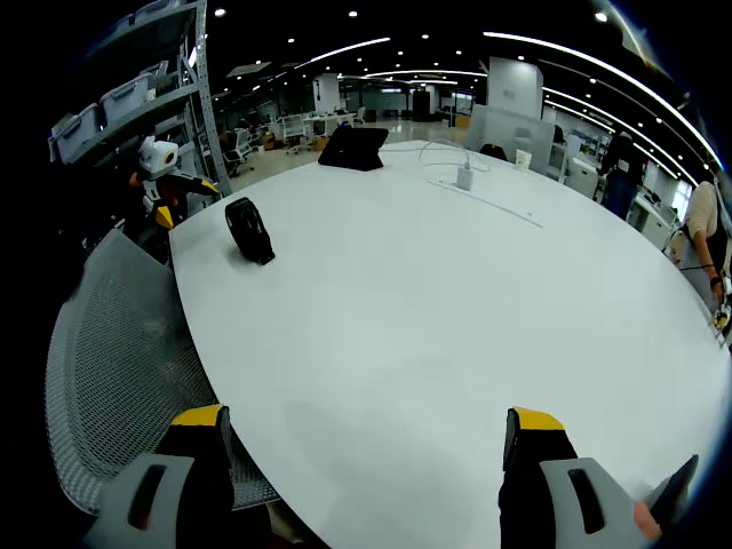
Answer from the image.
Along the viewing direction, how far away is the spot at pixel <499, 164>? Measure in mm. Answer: ~769 millimetres
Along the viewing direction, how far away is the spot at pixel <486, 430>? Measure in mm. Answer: ~160 millimetres
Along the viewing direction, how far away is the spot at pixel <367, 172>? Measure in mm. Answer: ~620 millimetres
